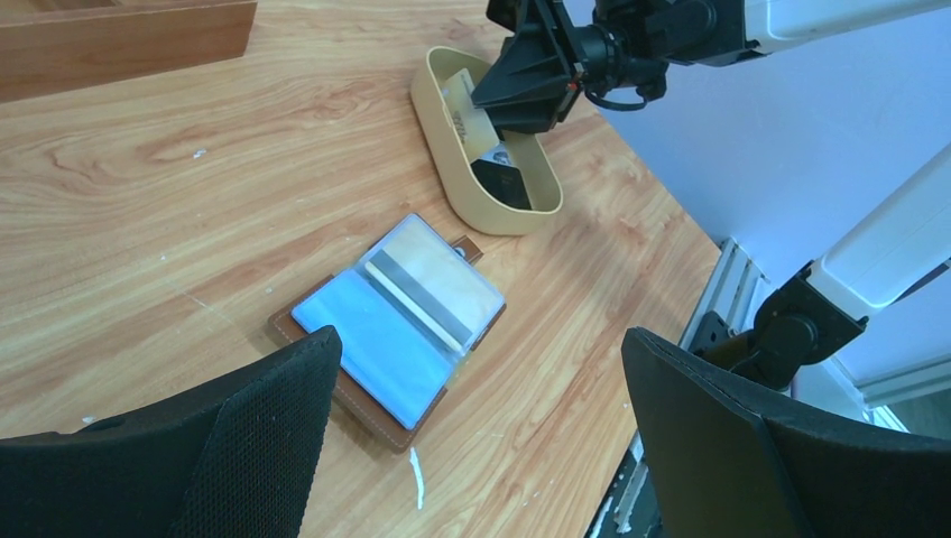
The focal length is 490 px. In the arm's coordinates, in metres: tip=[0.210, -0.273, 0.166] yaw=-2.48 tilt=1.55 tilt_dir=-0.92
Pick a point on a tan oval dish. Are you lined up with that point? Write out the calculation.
Tan oval dish: at (497, 219)
Where the gripper would land if it went straight down: (328, 466)
Gap right in the picture ≈ 0.084 m
Gap up in the picture ≈ 0.203 m
Picture right, in the arm's axes = (cos(yaw), sin(yaw)) = (cos(-2.48), sin(-2.48)) = (-0.789, -0.614)
Picture up, in the arm's axes = (-sin(yaw), cos(yaw)) = (0.614, -0.789)
Move = gap right × picture right + gap up × picture up = 0.084 × (-0.789, -0.614) + 0.203 × (0.614, -0.789) = (0.058, -0.212) m
New position = tip + move = (0.210, -0.273) + (0.058, -0.212) = (0.268, -0.485) m
Length of the move = √(0.058² + (-0.212)²) = 0.220 m
Lined up (within 0.02 m)? 0.220 ≥ 0.02, so no
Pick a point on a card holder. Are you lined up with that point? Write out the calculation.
Card holder: at (354, 398)
Where the gripper would land if it went straight down: (328, 466)
Gap right in the picture ≈ 0.002 m
Gap up in the picture ≈ 0.032 m
Picture right, in the arm's axes = (cos(yaw), sin(yaw)) = (cos(-2.48), sin(-2.48)) = (-0.789, -0.614)
Picture up, in the arm's axes = (-sin(yaw), cos(yaw)) = (0.614, -0.789)
Move = gap right × picture right + gap up × picture up = 0.002 × (-0.789, -0.614) + 0.032 × (0.614, -0.789) = (0.018, -0.026) m
New position = tip + move = (0.210, -0.273) + (0.018, -0.026) = (0.228, -0.299) m
Length of the move = √(0.018² + (-0.026)²) = 0.032 m
Lined up (within 0.02 m)? 0.032 ≥ 0.02, so no
